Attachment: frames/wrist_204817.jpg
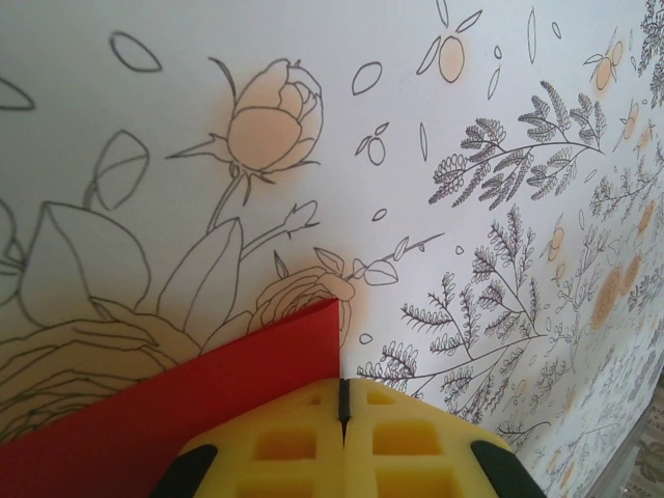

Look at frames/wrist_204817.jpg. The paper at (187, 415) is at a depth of 6.9 cm.
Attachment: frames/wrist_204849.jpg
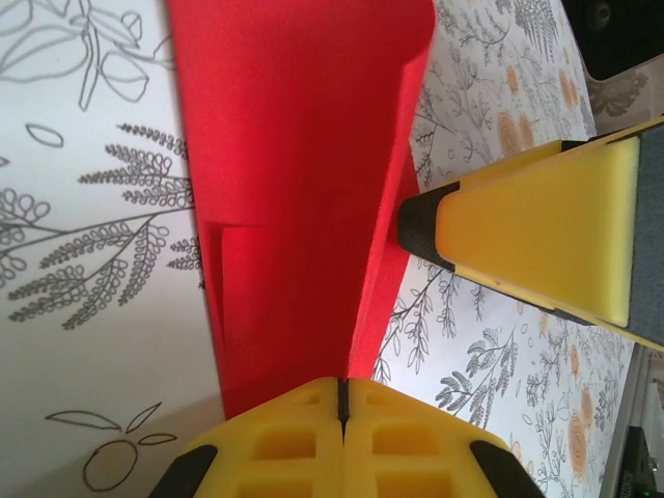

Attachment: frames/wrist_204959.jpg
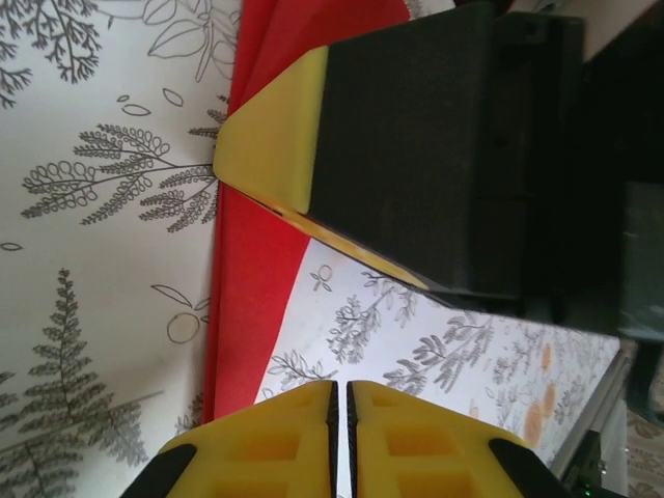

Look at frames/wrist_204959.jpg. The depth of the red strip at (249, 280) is 11.7 cm.
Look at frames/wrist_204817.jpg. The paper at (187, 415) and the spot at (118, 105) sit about 5.0 cm from each other.
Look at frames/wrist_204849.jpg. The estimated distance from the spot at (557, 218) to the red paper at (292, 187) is 6.0 cm.
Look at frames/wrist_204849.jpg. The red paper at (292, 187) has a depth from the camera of 10.1 cm.
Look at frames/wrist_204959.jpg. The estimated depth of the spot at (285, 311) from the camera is 12.8 cm.
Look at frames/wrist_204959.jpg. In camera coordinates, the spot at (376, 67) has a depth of 8.0 cm.
